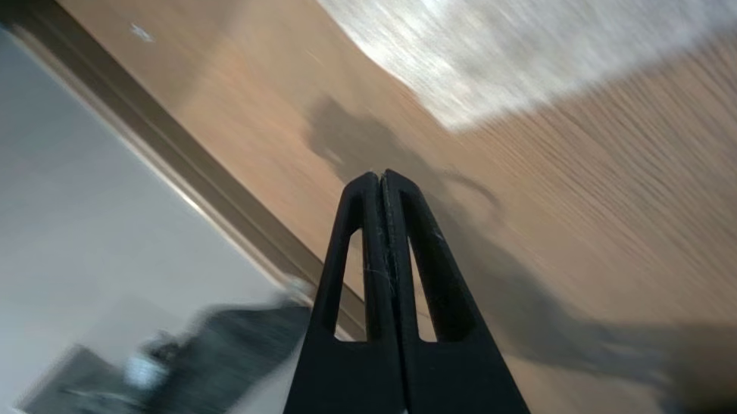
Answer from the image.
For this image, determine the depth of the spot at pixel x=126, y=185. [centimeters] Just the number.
63.9

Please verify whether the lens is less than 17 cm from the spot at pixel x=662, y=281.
no

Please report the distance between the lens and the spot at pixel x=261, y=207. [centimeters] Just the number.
72.2

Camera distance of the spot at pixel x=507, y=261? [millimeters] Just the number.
510

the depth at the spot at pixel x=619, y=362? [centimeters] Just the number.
52.6

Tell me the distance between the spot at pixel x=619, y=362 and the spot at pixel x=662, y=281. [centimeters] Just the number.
16.3

